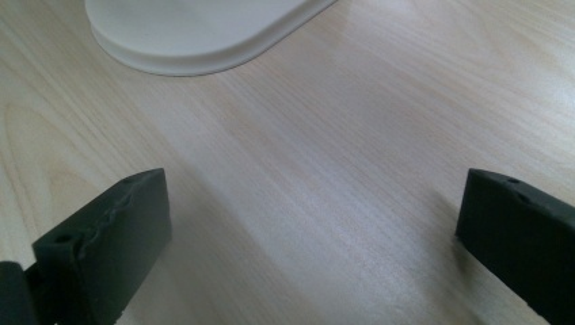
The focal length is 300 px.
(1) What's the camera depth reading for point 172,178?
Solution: 10.8 cm
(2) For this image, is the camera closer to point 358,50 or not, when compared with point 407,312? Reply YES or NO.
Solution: NO
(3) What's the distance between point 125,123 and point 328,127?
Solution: 8.3 cm
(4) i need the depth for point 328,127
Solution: 12.2 cm
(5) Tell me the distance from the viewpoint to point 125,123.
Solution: 11.9 cm
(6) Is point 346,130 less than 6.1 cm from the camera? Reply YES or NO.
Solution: NO
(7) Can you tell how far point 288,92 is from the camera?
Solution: 13.0 cm
